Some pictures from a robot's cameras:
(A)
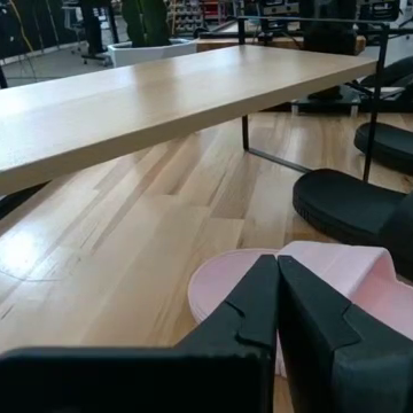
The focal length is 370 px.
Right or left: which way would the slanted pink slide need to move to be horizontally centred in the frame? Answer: left
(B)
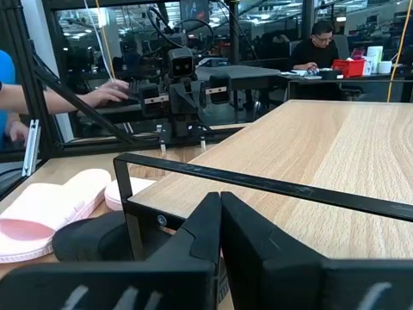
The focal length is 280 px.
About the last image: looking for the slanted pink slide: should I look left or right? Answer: left
